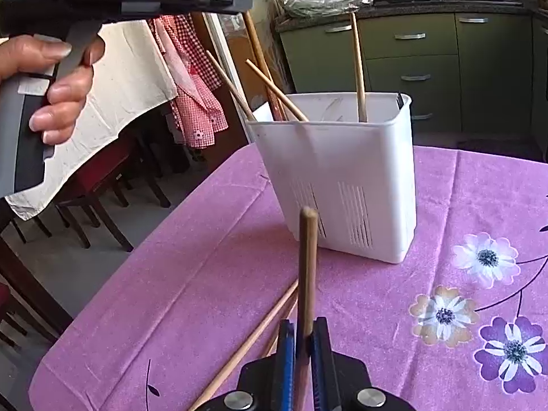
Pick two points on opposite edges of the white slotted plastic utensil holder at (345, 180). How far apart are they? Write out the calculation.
Actual size ≈ 16.1 cm
Opposite edges: (327, 92), (333, 250)
Size in pixels = √((333 - 327)² + (250 - 92)²) = 158 px
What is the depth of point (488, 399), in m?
0.220
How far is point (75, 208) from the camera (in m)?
2.325
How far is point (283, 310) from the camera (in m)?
0.339
